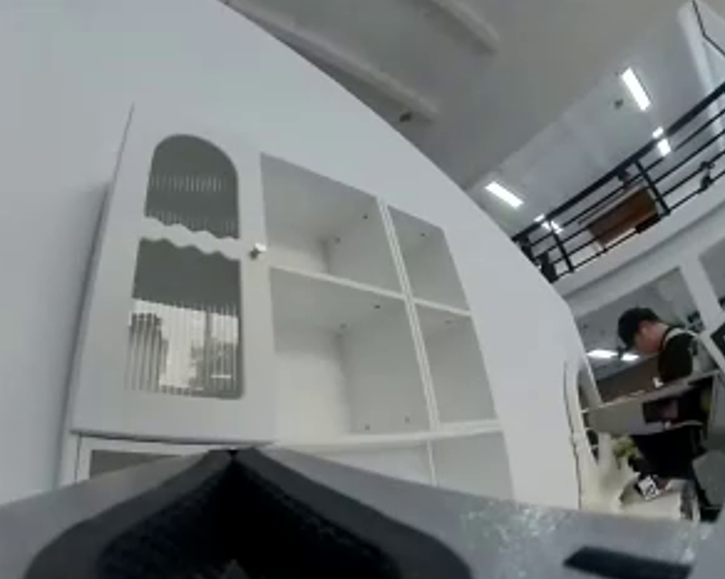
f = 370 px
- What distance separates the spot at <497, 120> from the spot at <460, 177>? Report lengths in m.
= 1.15
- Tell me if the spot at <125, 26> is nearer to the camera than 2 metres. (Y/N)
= Y
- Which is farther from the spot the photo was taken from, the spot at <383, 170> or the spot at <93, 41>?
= spot at <383, 170>
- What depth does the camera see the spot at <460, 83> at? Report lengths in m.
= 5.80
